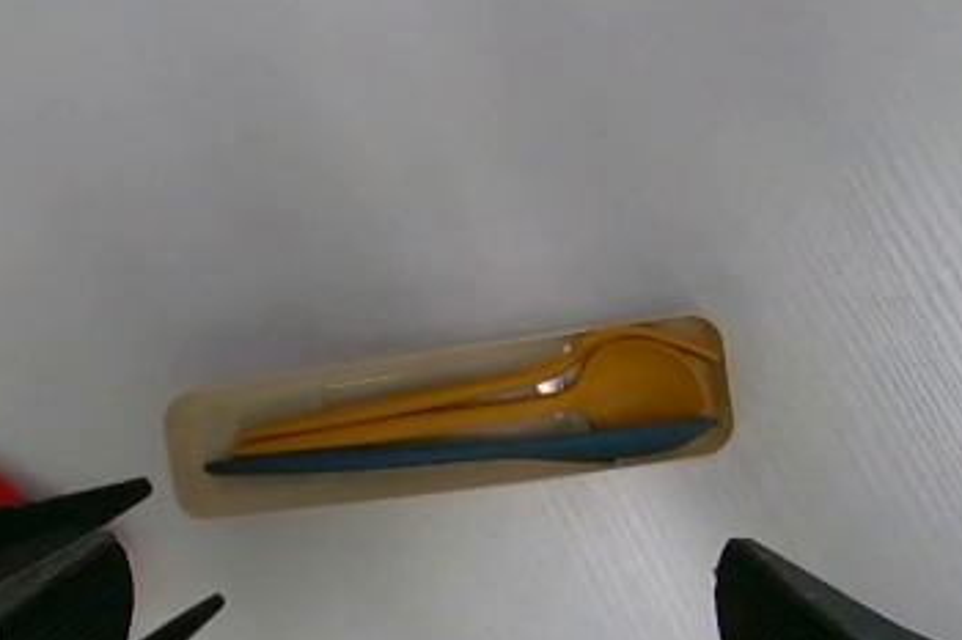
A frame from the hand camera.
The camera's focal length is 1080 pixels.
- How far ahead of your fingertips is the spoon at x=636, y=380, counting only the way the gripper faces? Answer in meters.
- Something like 0.159m.
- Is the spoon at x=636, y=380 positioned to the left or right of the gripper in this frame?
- Looks like right.
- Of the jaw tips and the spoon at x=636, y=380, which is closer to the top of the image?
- The spoon at x=636, y=380 is closer to the top edge than the jaw tips.
